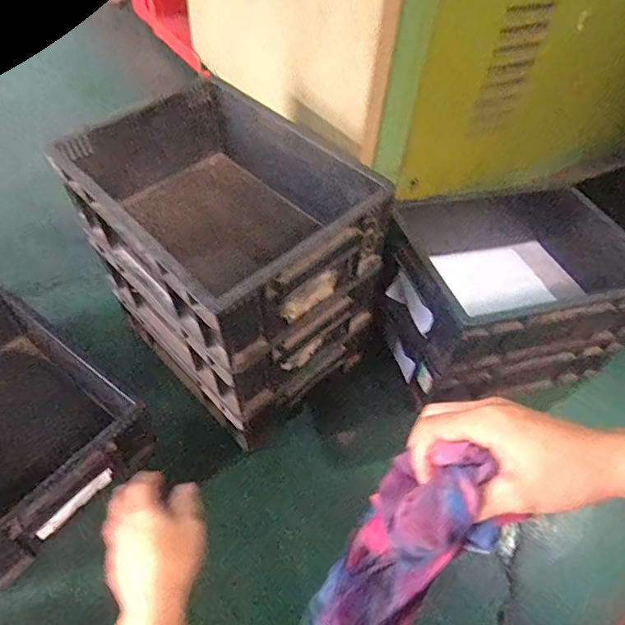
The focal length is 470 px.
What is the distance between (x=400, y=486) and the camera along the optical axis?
1.031 feet

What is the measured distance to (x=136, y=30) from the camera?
5.442 ft

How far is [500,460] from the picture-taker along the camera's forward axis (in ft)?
0.94

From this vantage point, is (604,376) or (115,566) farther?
(604,376)

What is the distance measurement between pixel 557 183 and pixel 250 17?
54.9 centimetres

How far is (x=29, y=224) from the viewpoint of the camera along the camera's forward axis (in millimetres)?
913

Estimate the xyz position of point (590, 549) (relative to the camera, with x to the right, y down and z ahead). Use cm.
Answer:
(34.3, 29.3, 57.8)

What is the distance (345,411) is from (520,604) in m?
0.32

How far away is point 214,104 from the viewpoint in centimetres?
64.2

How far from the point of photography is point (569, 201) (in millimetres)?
734

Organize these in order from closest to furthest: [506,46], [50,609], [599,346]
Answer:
[50,609] < [506,46] < [599,346]

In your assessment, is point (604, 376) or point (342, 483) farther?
point (604, 376)

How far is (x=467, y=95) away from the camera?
68.2 centimetres

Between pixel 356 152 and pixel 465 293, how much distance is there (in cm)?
33.6

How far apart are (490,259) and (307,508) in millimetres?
504

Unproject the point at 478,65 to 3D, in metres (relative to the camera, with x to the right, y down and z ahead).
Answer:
(0.230, -0.343, 0.649)

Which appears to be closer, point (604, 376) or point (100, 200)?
point (100, 200)

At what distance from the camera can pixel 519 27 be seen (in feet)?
1.86

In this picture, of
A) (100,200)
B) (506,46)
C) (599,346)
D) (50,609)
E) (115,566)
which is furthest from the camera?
(599,346)

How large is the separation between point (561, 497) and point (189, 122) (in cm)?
60.5

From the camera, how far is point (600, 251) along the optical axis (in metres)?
0.75

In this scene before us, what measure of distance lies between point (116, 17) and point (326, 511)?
194.0cm

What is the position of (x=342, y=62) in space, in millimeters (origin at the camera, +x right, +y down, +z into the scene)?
(36, -304, 568)
